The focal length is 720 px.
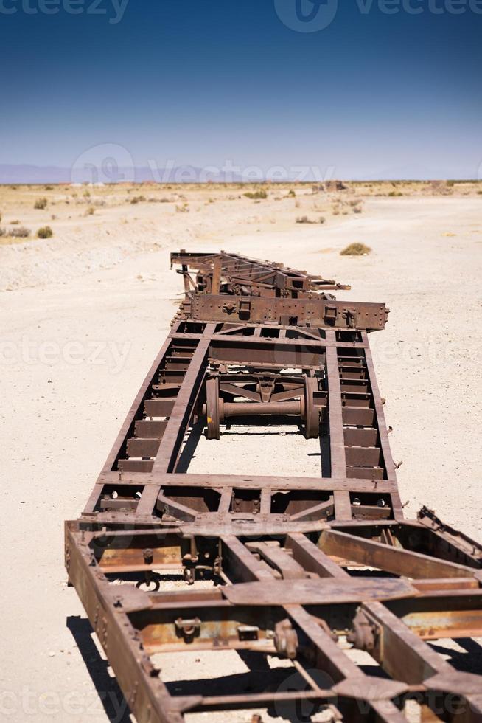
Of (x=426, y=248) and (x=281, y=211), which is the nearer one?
(x=426, y=248)

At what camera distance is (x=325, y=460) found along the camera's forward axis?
833cm

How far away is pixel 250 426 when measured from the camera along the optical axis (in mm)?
9539

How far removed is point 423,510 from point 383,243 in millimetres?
26630

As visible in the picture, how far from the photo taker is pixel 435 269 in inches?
893

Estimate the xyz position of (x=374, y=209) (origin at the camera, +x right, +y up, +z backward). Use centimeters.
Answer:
(1019, 1166, -5553)

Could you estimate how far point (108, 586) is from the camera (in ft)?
13.3

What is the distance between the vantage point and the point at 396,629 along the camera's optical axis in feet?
11.6

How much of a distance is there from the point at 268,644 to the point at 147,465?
3.00 m

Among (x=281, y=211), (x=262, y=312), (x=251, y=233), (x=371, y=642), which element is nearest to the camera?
(x=371, y=642)

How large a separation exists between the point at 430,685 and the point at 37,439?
6566 mm

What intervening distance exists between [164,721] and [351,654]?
2155 mm

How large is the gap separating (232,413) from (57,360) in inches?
190

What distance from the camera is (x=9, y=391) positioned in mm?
10672

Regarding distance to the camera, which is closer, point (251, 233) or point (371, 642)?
point (371, 642)

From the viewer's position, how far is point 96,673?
4.54 m

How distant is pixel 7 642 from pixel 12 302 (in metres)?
14.1

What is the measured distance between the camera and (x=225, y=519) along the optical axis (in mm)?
5164

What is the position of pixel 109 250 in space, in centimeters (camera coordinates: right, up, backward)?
(-507, 427, -2792)

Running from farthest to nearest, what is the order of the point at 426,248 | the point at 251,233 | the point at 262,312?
the point at 251,233 > the point at 426,248 > the point at 262,312

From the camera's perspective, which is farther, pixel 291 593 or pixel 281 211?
pixel 281 211

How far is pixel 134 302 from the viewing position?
1778cm

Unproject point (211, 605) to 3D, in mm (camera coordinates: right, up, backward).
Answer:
(-155, -1265, -3762)
